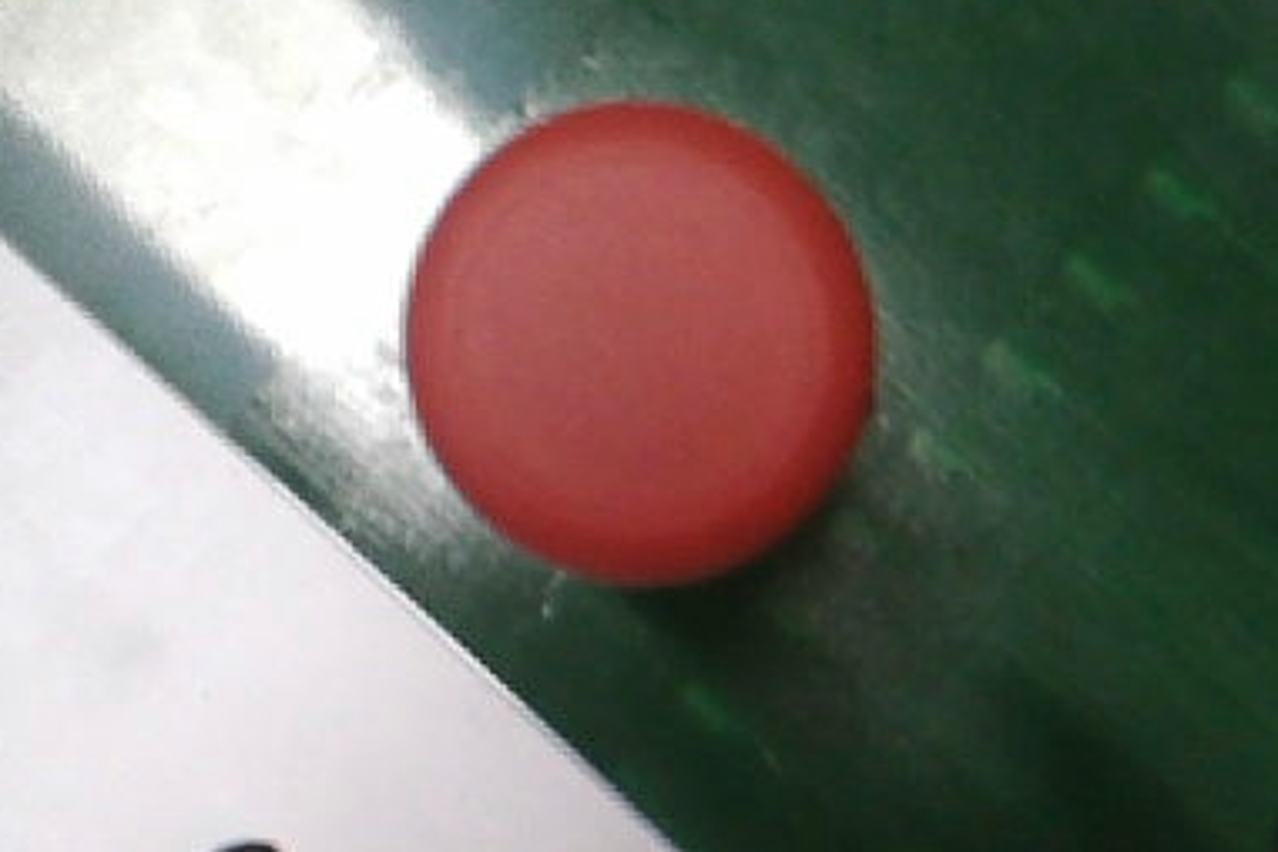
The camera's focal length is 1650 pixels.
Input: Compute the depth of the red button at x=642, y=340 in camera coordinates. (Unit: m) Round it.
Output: Approx. 0.12m
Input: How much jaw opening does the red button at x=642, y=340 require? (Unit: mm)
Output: Approx. 35mm
